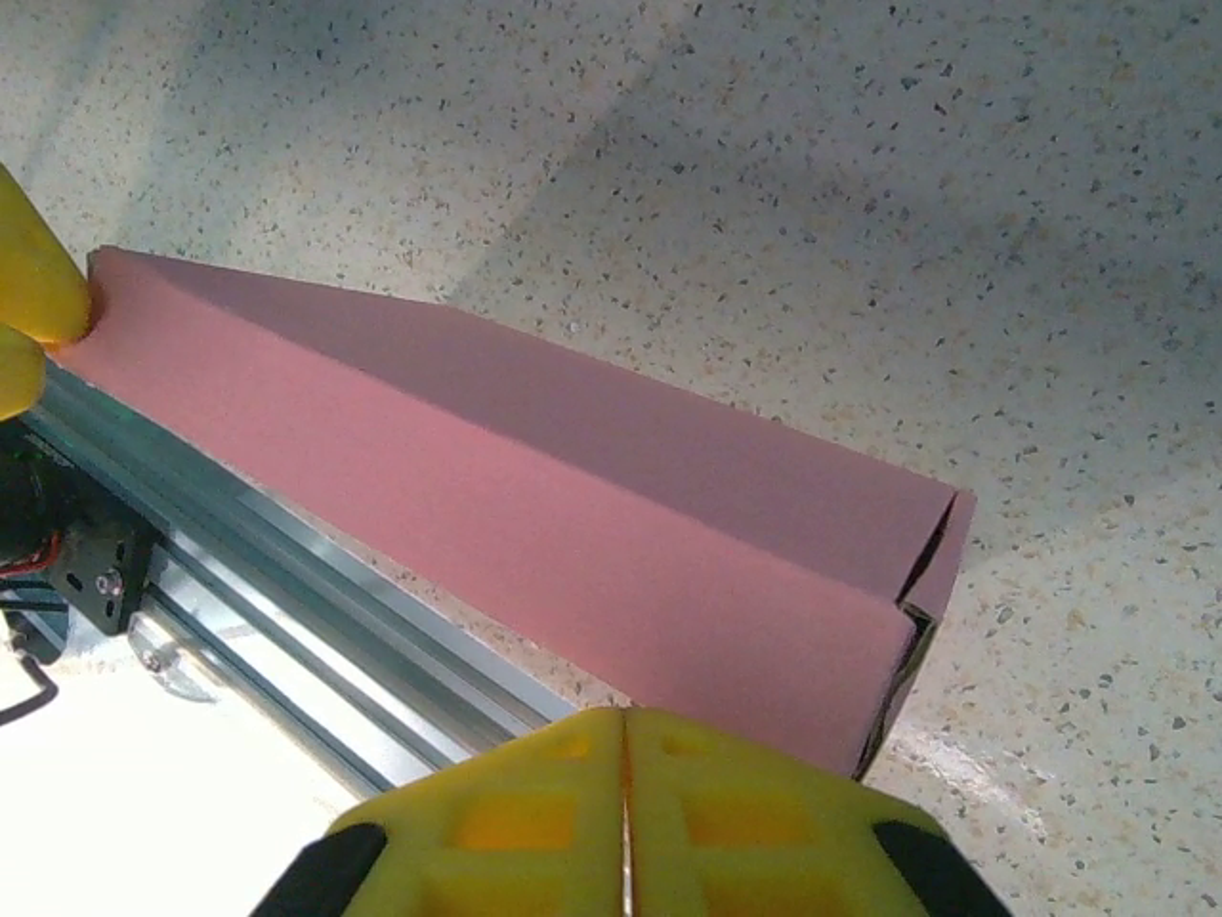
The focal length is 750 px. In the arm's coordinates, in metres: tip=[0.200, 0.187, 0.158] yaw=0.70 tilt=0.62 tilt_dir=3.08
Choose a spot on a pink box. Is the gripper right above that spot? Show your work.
Pink box: pixel (749, 574)
Spot straight below the gripper: (670, 706)
Gap right in the image ≈ 0.011 m
Gap up in the image ≈ 0.019 m
Image right, in the arm's axes = (cos(yaw), sin(yaw)) = (cos(0.70), sin(0.70)) = (0.765, 0.644)
Image up, in the arm's axes = (-sin(yaw), cos(yaw)) = (-0.644, 0.765)
Move = gap right × image right + gap up × image up = 0.011 × (0.765, 0.644) + 0.019 × (-0.644, 0.765) = (-0.004, 0.022) m
Target = tip + move = (0.200, 0.187) + (-0.004, 0.022) = (0.196, 0.209) m
Distance to move = √((-0.004)² + 0.022²) = 0.022 m
Lined up (within 0.02 m)? 0.022 ≥ 0.02, so no
